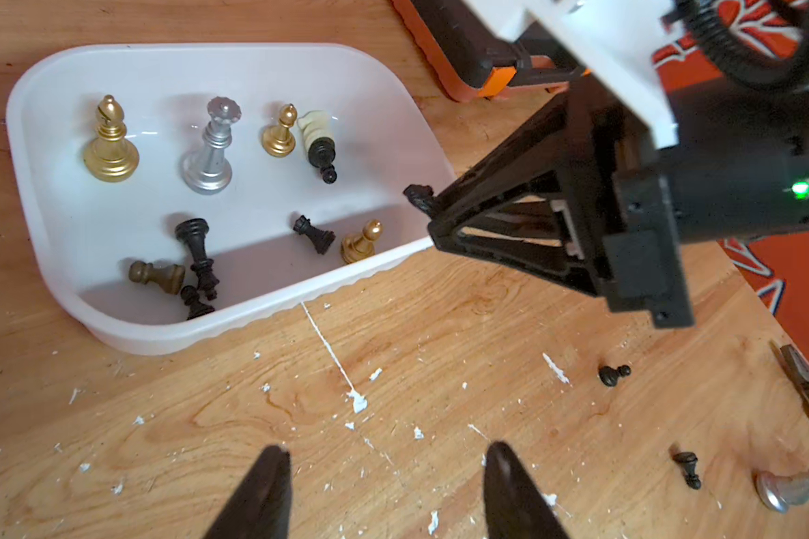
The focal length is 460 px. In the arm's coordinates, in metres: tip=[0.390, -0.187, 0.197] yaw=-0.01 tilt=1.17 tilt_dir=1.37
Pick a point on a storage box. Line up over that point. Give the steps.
Storage box: at (35, 206)
Where the gripper would land: (231, 533)
Error right in the picture: about -0.117 m
Error up in the picture: about 0.103 m
Picture right, in the arm's axes = (cos(yaw), sin(yaw)) = (cos(-0.01), sin(-0.01)) = (1.000, -0.010)
Picture up, in the arm's axes = (-sin(yaw), cos(yaw)) = (0.010, 1.000)
Move = error right * picture right + error up * picture up = -0.117 * (1.000, -0.010) + 0.103 * (0.010, 1.000) = (-0.116, 0.104) m
Goal = tip + move = (0.390, -0.187) + (-0.116, 0.104) = (0.274, -0.083) m
Length of the move = sqrt((-0.116)^2 + 0.104^2) = 0.156 m
Lined up before moving (within 0.02 m)? 0.156 >= 0.02, so no
